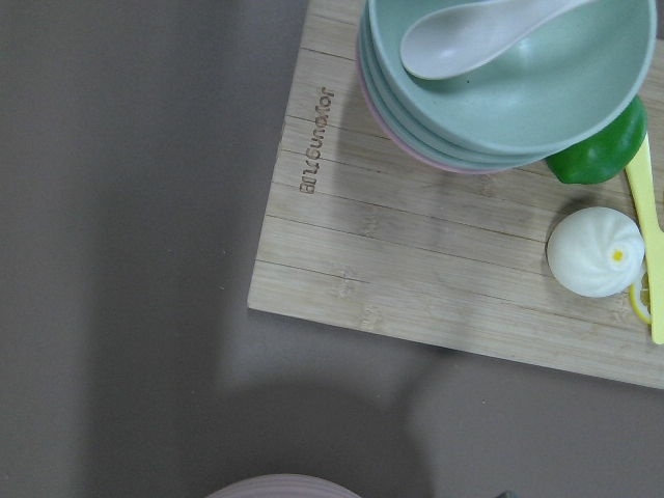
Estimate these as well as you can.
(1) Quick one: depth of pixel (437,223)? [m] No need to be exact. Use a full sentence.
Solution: Pixel (437,223) lies at roughly 0.33m from the camera.
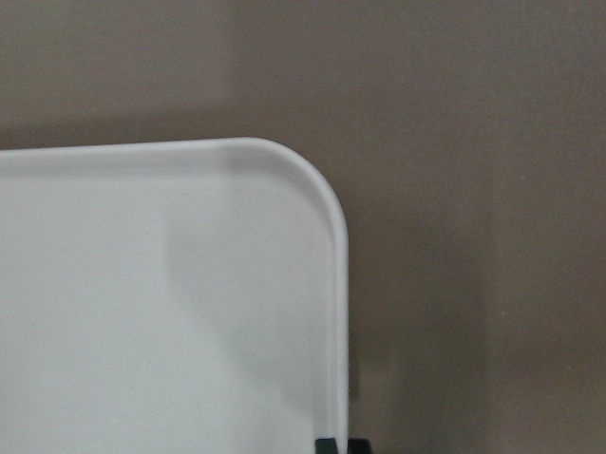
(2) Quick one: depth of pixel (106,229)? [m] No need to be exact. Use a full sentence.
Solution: Pixel (106,229) lies at roughly 0.18m from the camera.
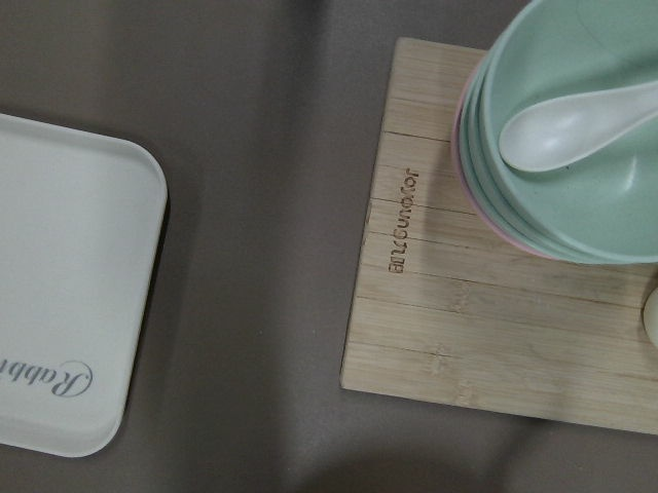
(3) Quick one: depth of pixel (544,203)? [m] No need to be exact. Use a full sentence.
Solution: Pixel (544,203) lies at roughly 0.25m from the camera.
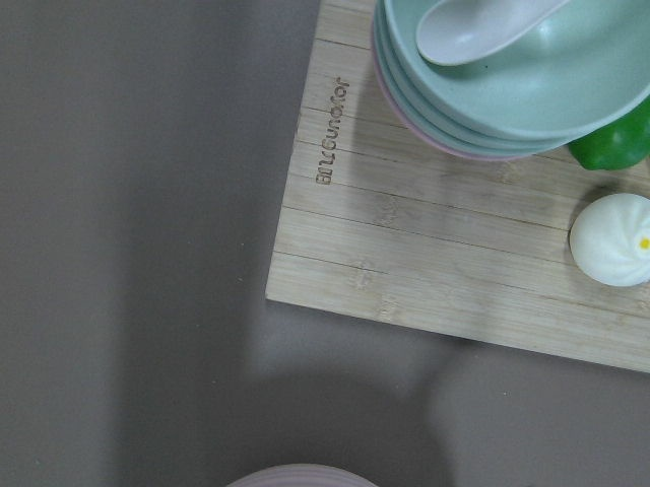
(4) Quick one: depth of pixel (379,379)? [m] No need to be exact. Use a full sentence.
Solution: Pixel (379,379) lies at roughly 0.34m from the camera.
